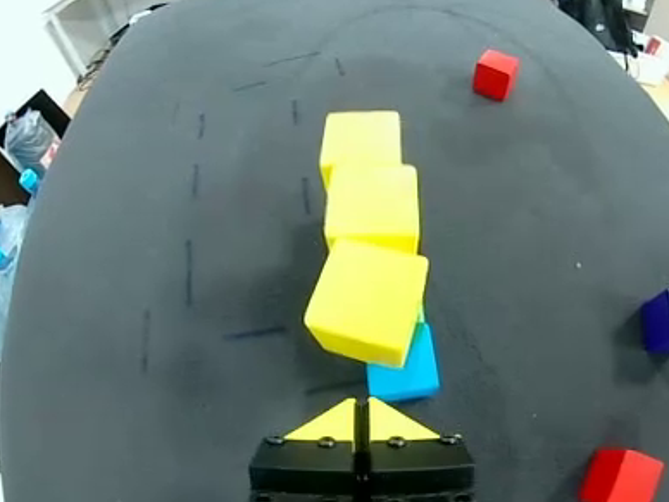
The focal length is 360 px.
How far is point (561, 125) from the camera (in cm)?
25.6
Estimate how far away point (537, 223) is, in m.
0.215
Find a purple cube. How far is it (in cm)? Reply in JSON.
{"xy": [662, 338], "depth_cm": 15.6}
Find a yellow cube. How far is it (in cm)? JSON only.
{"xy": [364, 307], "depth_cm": 10.3}
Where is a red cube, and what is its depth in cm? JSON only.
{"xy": [621, 482], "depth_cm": 11.6}
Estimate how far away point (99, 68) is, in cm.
191.6
